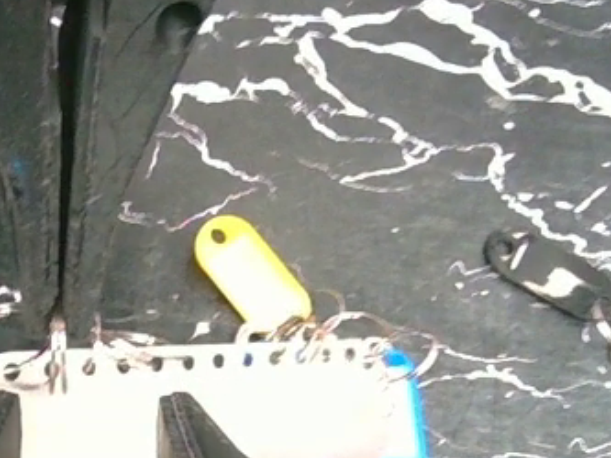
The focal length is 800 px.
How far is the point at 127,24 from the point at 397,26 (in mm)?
233

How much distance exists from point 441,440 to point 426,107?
133 mm

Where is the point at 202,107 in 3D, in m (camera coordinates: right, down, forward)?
(-0.040, -0.046, 0.309)

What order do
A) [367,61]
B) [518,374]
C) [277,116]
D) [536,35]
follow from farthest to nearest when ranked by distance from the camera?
[536,35] → [367,61] → [277,116] → [518,374]

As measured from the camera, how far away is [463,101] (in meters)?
0.340

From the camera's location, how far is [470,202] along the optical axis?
317mm

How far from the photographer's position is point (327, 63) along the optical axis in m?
0.333

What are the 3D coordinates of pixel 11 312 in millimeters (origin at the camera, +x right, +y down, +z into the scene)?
(-97, 27, 251)

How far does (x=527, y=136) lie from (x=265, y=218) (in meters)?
0.113

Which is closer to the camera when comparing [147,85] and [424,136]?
[147,85]

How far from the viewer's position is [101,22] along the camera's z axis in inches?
5.17

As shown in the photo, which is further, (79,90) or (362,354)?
(362,354)

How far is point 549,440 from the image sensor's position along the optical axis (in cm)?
28.0

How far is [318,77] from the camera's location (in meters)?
0.329

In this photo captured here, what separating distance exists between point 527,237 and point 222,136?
0.117 metres

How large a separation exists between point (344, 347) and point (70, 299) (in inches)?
4.43

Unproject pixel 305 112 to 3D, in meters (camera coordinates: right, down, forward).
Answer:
(-0.002, -0.044, 0.319)

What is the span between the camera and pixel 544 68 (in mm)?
358

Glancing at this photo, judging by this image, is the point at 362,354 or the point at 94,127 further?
the point at 362,354

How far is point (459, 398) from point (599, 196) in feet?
0.342

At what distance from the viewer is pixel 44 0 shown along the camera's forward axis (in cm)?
12.4

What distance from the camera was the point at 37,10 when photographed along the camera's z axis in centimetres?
12.5

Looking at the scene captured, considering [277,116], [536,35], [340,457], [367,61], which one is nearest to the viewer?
[340,457]
